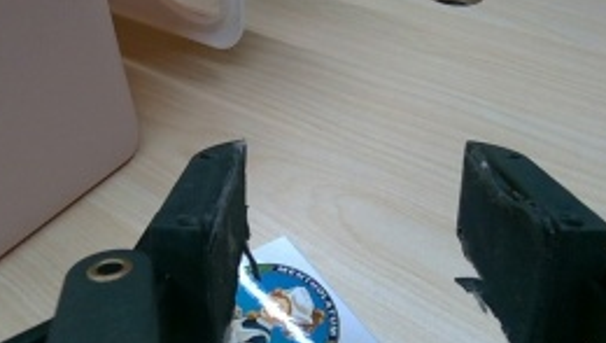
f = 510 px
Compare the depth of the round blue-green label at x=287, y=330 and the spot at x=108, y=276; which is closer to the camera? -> spot at x=108, y=276
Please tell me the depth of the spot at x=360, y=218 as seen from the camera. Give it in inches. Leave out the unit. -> 9.5
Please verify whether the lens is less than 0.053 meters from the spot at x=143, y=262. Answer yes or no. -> No.
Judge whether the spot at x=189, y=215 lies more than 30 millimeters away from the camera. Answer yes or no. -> Yes.
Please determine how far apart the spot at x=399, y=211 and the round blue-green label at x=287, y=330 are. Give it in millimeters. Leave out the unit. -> 125
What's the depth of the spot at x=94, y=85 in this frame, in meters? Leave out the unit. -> 0.229
